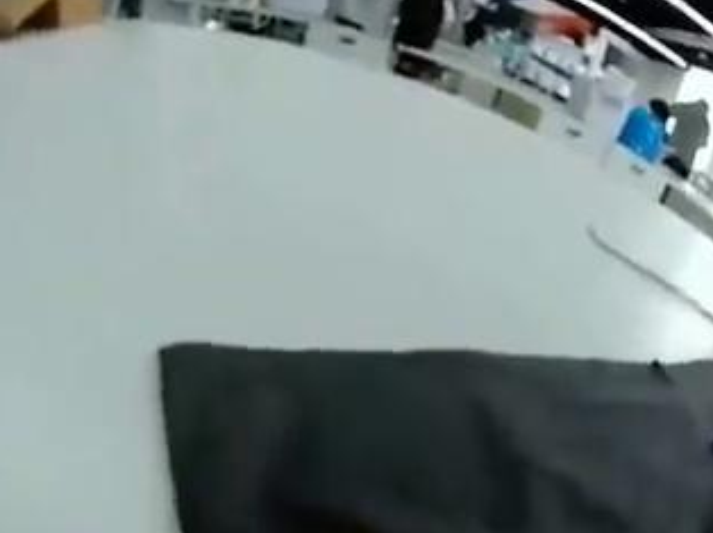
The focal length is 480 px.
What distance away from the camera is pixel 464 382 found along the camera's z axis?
0.207 meters

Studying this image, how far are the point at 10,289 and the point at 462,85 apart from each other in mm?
5021

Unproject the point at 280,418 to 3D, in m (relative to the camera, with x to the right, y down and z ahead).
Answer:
(-0.025, 0.052, 0.157)

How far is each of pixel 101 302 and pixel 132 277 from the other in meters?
0.024

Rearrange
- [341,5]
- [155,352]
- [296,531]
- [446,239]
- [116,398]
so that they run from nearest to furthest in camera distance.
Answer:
[296,531] < [116,398] < [155,352] < [446,239] < [341,5]

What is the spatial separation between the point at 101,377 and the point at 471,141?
62.4 cm

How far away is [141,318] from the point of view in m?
0.183

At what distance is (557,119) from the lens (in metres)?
2.221

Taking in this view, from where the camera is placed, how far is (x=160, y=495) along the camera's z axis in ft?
0.405

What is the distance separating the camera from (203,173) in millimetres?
317

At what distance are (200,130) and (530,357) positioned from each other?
31.3 cm

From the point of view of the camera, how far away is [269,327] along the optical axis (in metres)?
0.204

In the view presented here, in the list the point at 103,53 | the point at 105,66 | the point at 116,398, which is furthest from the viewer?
the point at 103,53

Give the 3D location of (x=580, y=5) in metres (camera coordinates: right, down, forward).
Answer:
(2.979, -3.279, 4.925)

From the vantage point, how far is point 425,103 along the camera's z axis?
823mm

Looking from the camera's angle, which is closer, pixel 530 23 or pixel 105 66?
pixel 105 66

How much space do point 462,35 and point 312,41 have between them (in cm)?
405.4

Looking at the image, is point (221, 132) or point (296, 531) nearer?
point (296, 531)

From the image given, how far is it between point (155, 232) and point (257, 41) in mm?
878

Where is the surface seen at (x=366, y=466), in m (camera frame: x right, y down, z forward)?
(0.005, 0.065, 0.151)

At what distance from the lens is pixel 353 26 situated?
7.183 ft

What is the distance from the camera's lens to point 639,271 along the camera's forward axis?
1.600 ft

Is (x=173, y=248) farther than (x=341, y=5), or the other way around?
(x=341, y=5)
